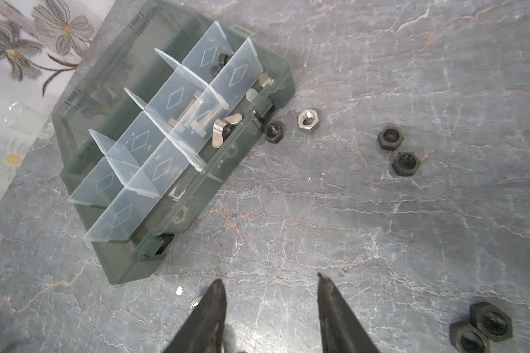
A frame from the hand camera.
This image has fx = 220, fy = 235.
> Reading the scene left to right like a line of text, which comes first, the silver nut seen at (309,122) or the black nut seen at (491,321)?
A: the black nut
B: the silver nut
B: the silver nut
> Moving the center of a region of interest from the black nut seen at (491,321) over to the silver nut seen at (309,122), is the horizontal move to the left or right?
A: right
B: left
B: left
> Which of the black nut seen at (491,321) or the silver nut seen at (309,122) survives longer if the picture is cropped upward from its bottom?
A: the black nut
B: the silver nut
B: the silver nut
